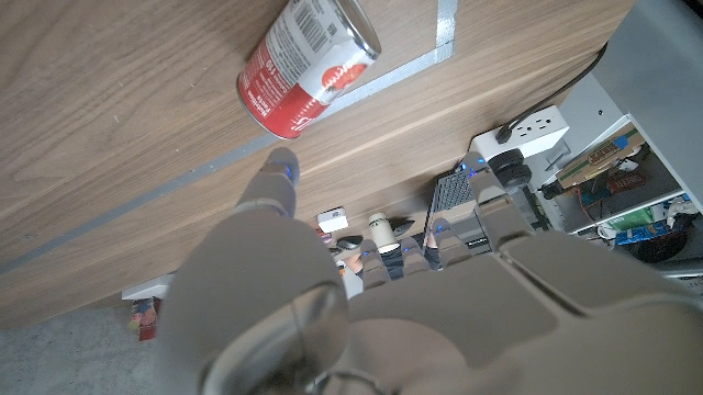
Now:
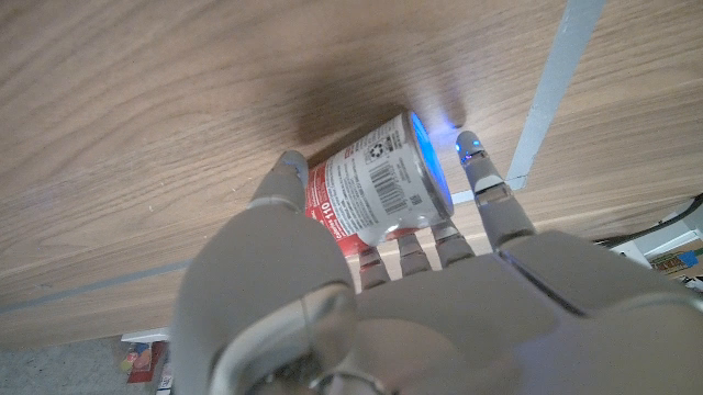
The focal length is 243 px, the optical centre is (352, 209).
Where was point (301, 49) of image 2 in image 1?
out of view
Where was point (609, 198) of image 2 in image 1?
[528, 60]
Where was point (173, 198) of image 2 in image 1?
[135, 102]
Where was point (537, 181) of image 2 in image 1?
[464, 46]
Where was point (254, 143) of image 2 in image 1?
[198, 22]
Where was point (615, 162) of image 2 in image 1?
[525, 17]
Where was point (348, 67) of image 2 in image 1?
out of view
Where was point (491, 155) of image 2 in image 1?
[417, 17]
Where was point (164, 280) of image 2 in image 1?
[148, 213]
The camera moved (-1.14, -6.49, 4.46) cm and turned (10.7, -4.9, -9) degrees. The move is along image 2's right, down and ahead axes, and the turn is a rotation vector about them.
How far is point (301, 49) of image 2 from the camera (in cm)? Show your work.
In image 1: out of view, so can't triangulate
Depth by eye ≈ 12.3 cm
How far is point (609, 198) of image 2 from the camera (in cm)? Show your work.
In image 1: (528, 60)
Lens distortion: small, but non-square pixels can throw off triangulation
Depth by eye ≈ 26.5 cm
